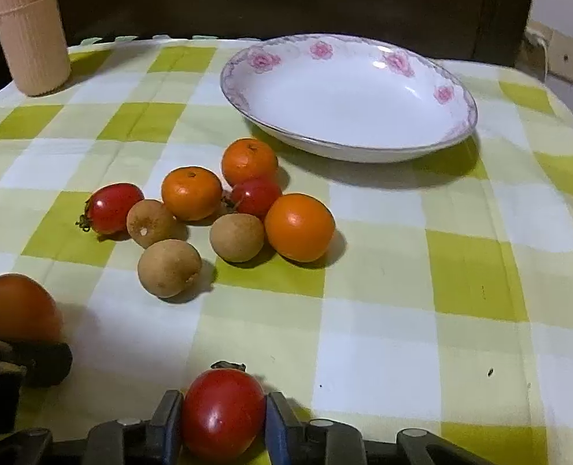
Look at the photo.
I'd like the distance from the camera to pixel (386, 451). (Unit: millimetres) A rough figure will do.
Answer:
88
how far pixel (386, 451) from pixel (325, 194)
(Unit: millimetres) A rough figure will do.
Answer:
185
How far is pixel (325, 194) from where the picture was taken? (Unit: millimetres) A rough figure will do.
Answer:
258
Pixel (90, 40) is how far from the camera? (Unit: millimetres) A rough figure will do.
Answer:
433
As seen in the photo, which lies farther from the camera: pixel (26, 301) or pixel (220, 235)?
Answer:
pixel (220, 235)
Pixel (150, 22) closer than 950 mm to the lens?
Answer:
yes
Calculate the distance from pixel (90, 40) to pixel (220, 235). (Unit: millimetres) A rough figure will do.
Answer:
374
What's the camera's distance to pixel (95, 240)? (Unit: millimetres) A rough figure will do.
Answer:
222
